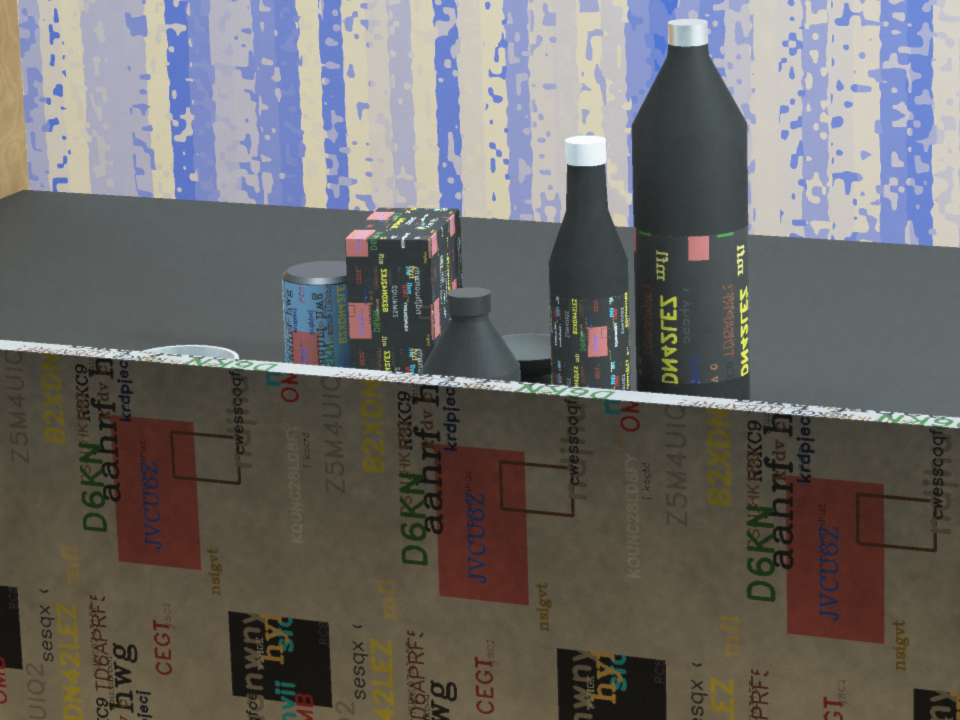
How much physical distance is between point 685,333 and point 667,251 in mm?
65

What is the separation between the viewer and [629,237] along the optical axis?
330.8 centimetres

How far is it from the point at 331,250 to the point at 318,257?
0.030 metres

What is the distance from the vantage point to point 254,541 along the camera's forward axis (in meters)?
2.101

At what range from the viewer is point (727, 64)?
502.3 cm

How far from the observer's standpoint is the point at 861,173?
16.306 feet

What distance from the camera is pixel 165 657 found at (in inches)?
84.55

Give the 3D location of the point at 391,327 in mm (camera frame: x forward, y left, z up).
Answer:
(2599, 66, 24)

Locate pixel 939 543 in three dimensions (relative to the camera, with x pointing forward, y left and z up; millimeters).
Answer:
(1926, -256, -102)

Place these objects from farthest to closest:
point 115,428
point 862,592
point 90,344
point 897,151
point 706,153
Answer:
point 897,151
point 90,344
point 706,153
point 115,428
point 862,592

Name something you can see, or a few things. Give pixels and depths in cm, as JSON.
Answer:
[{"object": "bottle", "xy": [589, 280], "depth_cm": 259.1}]

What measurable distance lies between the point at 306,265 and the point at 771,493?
81.5 centimetres

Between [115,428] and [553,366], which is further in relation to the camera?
[553,366]

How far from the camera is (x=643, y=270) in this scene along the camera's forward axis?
8.657 feet

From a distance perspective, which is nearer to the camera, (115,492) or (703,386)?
(115,492)

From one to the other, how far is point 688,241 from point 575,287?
9.4 cm

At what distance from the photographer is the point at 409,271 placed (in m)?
2.585

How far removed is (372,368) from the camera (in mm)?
2611
